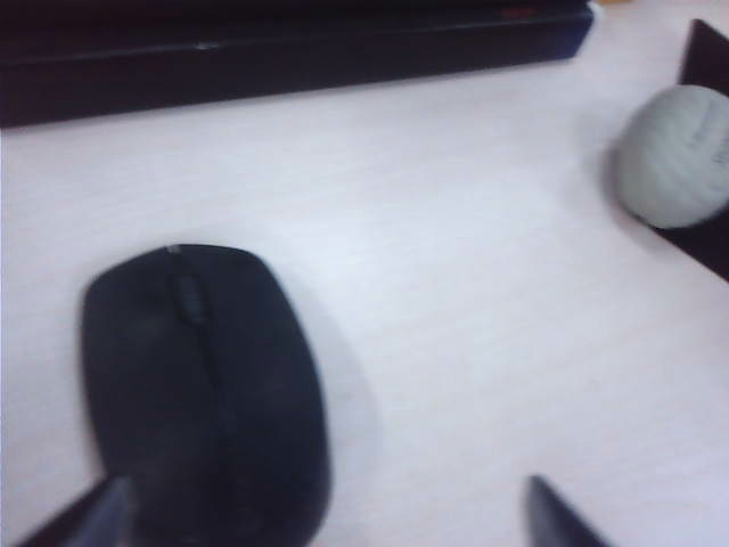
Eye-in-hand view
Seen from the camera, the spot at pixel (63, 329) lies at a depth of 16.0 centimeters.
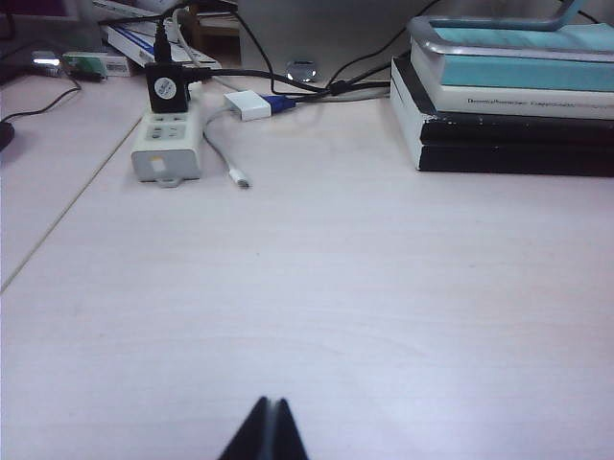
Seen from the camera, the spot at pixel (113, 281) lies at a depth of 30.2 centimeters.
